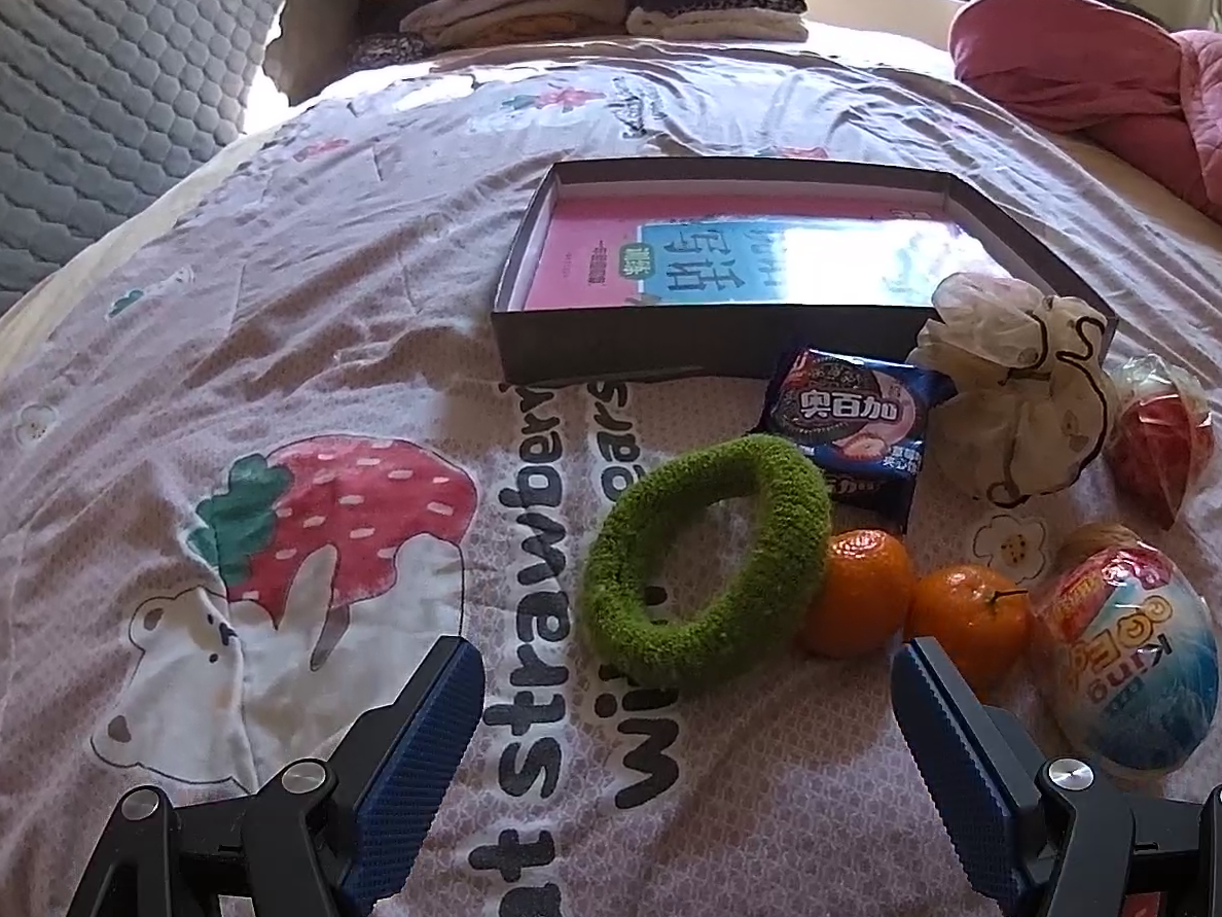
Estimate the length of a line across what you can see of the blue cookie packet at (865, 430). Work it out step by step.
Real size ≈ 5.8 cm
Endpoints: (766, 397), (923, 449)
Apparent size = sqrt((923 - 766)^2 + (449 - 397)^2) = 165 px
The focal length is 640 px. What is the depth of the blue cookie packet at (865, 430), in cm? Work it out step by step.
Distance = focal length * real size / apparent size = 640 * 5.8 / 165 = 22.5 cm
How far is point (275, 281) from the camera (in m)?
0.328
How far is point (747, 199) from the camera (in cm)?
41.9
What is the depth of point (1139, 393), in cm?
20.8
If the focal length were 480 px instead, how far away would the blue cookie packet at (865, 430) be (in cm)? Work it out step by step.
Distance = focal length * real size / apparent size = 480 * 5.8 / 165 = 16.9 cm
